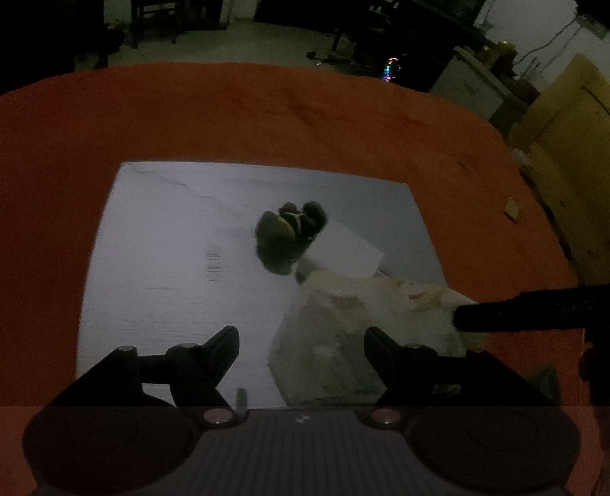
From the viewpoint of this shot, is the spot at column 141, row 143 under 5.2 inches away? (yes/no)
No

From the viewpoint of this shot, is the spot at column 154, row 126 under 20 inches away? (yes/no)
Yes

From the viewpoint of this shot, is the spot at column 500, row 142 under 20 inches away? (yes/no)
No

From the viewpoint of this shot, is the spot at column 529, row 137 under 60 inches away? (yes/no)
Yes

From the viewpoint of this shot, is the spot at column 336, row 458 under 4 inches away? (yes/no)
Yes

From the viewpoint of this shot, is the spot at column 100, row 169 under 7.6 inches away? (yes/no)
No

